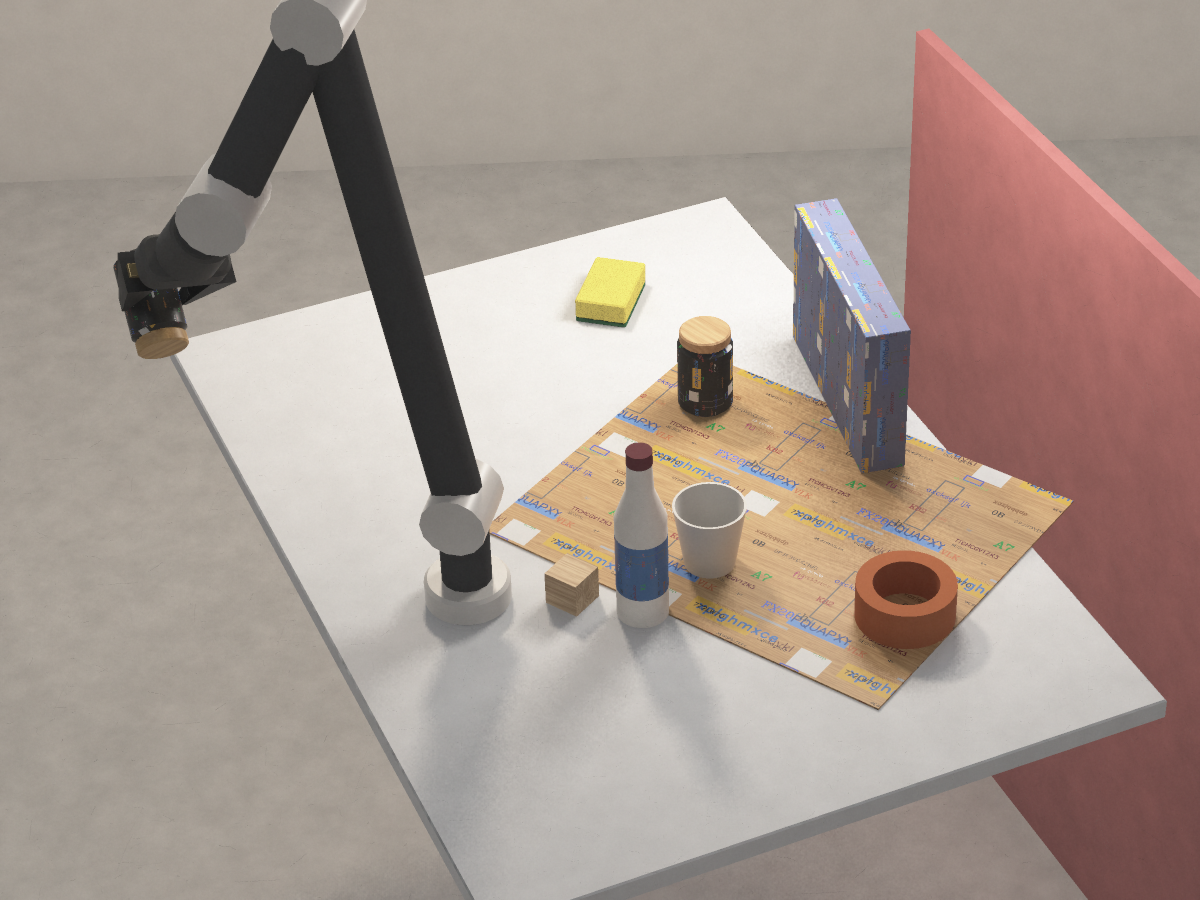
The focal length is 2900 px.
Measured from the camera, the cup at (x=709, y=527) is 329 cm away.
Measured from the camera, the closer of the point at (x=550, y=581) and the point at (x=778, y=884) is the point at (x=550, y=581).
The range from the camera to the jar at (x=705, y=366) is 354 cm.
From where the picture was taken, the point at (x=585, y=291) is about 376 cm away.
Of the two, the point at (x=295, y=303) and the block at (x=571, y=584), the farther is the point at (x=295, y=303).
